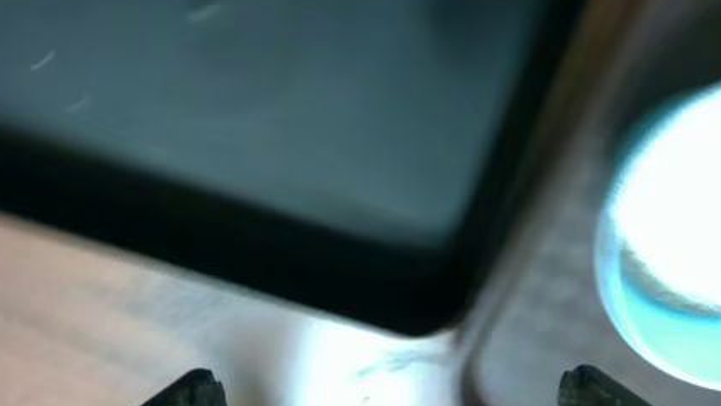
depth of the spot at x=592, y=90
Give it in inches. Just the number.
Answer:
8.4
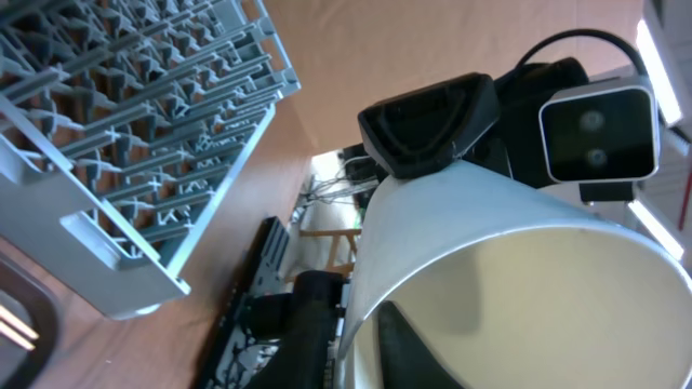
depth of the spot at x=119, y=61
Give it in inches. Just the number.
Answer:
15.6
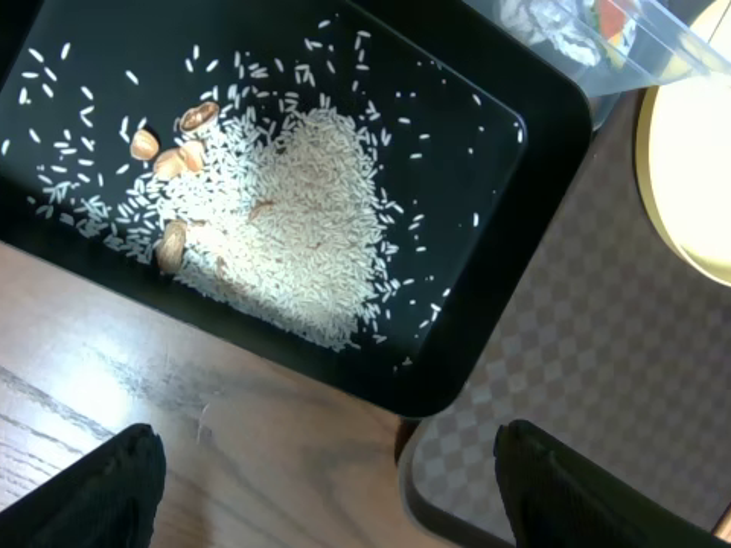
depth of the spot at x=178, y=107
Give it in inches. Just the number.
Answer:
9.2
